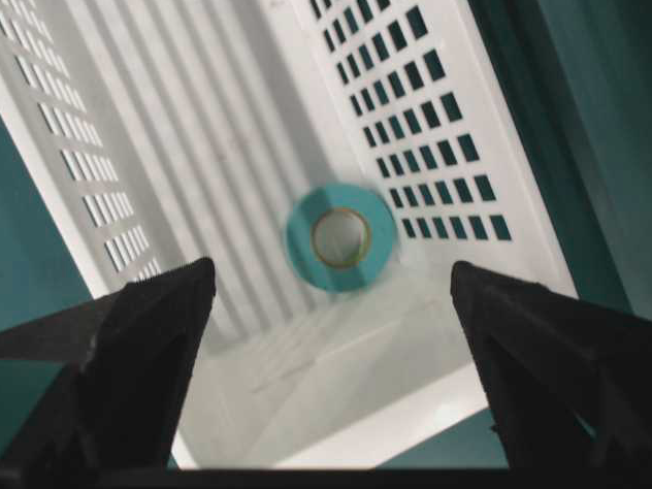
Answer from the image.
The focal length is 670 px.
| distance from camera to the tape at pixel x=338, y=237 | 33.2 cm. |
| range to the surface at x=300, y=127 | 32.6 cm. |
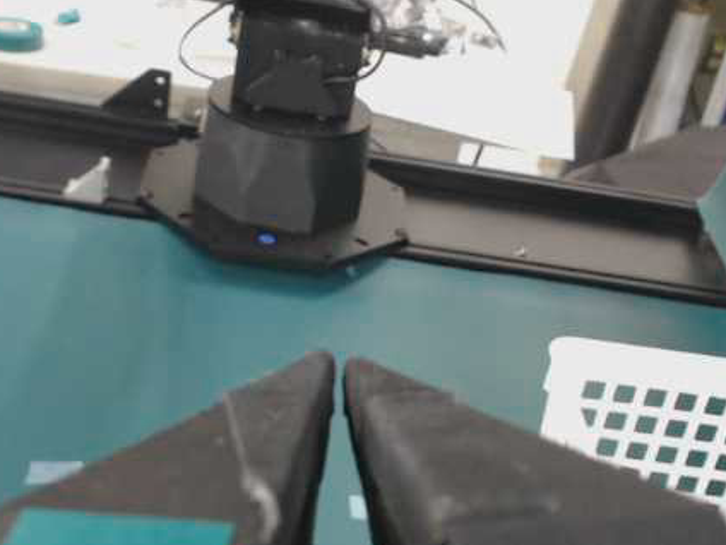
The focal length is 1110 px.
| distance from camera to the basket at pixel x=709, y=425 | 58.6 cm. |
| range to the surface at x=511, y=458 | 10.5 cm. |
